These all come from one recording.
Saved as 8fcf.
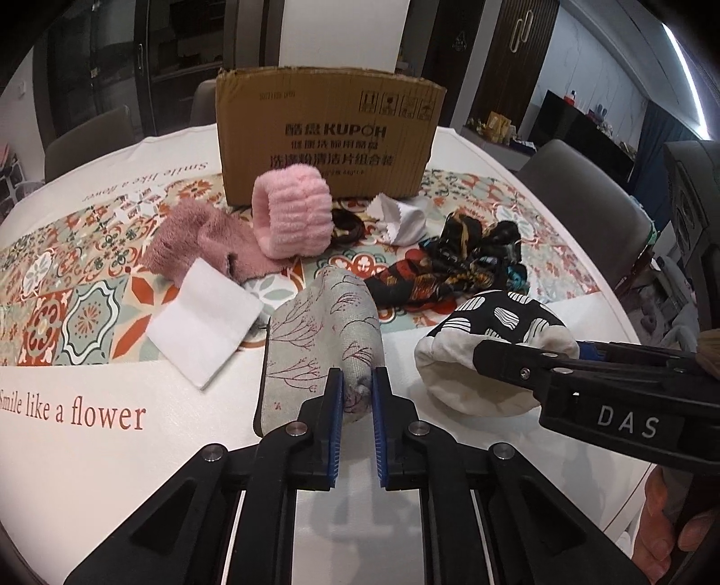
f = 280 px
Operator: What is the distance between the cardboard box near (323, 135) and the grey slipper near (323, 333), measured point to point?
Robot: 211 mm
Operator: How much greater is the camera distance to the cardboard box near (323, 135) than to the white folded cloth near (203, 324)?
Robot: 49 mm
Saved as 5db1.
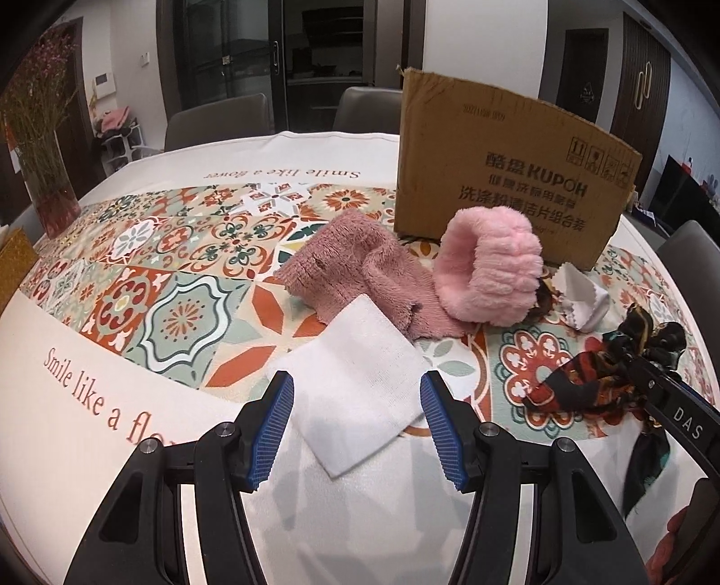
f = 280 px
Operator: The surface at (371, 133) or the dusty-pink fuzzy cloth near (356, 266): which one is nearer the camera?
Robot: the dusty-pink fuzzy cloth near (356, 266)
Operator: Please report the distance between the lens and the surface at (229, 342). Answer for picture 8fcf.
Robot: 185 mm
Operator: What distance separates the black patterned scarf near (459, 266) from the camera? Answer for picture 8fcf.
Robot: 234 mm
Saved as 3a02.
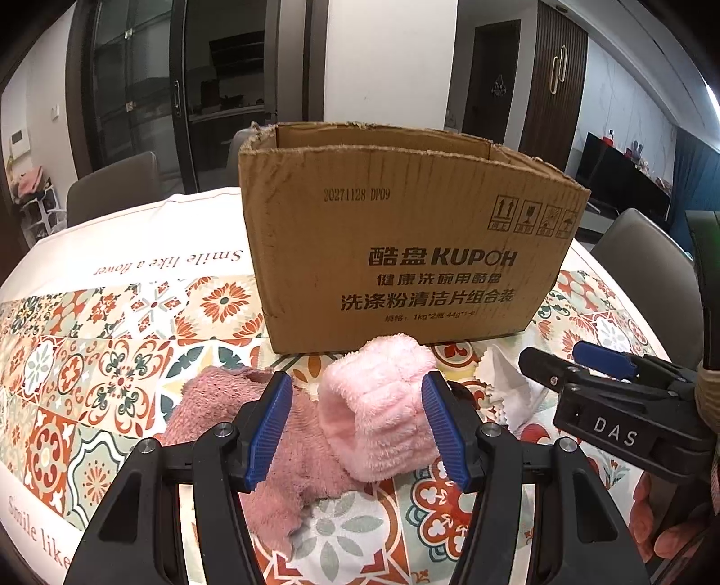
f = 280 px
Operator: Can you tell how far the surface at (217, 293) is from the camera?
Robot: 263 mm
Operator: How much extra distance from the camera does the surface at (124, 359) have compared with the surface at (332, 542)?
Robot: 75 mm
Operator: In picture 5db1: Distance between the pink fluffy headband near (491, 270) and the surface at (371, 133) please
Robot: 526 mm
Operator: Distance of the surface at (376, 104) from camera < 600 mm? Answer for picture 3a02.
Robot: no
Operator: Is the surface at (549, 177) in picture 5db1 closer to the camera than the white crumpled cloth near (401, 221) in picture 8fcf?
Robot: yes
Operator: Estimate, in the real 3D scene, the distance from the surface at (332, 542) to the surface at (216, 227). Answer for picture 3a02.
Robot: 408 mm
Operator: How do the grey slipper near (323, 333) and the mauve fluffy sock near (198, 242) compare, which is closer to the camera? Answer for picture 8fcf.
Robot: the grey slipper
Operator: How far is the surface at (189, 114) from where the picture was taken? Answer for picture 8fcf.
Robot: 2180 mm
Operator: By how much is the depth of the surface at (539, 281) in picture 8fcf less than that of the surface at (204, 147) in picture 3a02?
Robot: 2245 mm
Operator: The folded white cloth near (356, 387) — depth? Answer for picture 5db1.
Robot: 151 mm
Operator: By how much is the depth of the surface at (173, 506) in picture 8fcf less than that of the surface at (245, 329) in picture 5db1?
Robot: 141 mm
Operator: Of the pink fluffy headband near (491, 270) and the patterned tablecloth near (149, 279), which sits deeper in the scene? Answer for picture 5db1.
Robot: the patterned tablecloth
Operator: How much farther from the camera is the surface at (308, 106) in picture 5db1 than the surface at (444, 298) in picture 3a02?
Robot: 2486 mm
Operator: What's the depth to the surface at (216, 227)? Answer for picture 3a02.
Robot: 367 mm
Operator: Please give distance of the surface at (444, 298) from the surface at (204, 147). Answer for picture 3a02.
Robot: 3554 mm
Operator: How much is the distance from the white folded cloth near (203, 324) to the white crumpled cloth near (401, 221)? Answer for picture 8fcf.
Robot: 195 mm
